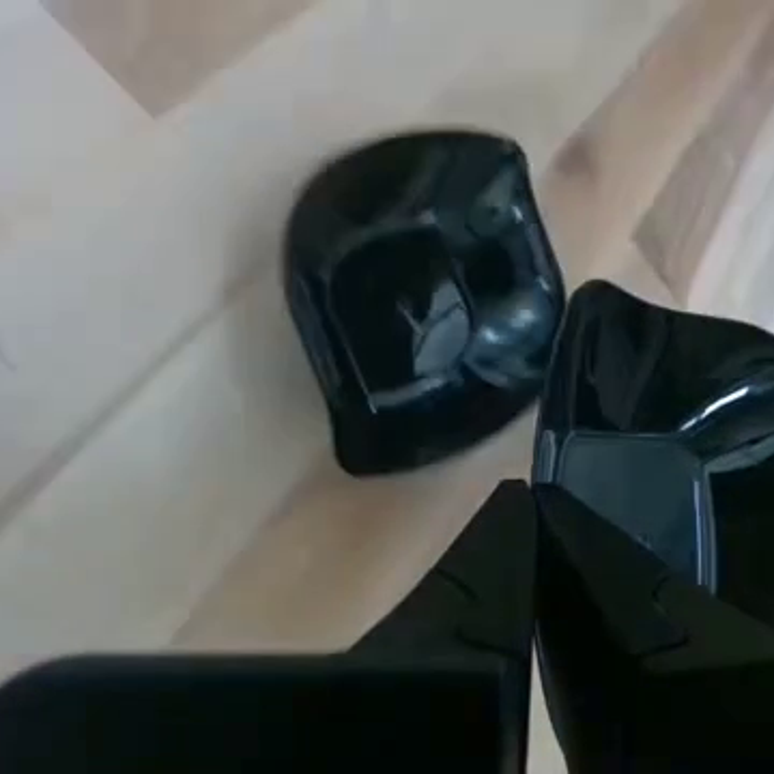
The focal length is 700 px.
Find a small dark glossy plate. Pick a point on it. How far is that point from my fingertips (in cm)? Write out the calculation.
Where the fingertips would meet: pixel (532, 509), depth ≈ 10.9 cm
Small dark glossy plate: pixel (424, 287), depth ≈ 18.2 cm
Forward = object depth - fingertip depth = 18.2 - 10.9 = 7.3 cm
Right of the fingertips ≈ -2.1 cm
Down from the fingertips ≈ -4.5 cm
Distance = √(forward² + right² + down²) = √(7.3² + (-2.1)² + (-4.5)²) = 8.8 cm
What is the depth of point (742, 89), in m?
0.338
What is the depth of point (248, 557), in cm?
17.6
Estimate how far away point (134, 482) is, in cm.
16.2
